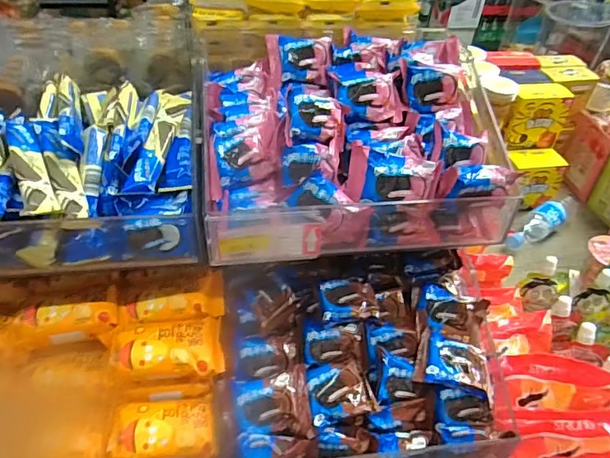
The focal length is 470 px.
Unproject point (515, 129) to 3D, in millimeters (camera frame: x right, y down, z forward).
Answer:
(465, -220, 1033)

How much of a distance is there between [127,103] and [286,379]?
0.327m

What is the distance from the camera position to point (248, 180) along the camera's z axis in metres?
0.465

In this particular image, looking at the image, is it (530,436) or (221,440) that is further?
(530,436)

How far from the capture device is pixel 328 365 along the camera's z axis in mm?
483

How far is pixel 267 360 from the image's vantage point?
0.474 meters

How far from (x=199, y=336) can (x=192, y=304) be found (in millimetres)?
37

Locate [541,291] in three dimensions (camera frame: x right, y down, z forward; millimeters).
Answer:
(378, 100, 748)

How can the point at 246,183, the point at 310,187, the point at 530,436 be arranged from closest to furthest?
the point at 310,187 → the point at 246,183 → the point at 530,436

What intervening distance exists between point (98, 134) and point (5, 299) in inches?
8.77

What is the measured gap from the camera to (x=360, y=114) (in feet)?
1.599

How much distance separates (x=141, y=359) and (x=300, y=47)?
1.233 feet

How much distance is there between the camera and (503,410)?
0.491m

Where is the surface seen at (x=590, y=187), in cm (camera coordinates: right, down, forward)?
(67.4, -9.9, 110.5)

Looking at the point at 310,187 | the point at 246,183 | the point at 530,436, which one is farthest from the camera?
the point at 530,436

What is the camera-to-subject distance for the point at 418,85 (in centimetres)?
49.1

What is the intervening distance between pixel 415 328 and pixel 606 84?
1099mm

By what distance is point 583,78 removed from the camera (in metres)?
1.077

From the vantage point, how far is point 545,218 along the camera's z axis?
100.5 centimetres

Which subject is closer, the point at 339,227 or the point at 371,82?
the point at 339,227

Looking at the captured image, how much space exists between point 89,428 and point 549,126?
1056mm

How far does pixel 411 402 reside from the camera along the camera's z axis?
48.0 centimetres

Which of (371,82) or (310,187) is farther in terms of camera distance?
(371,82)
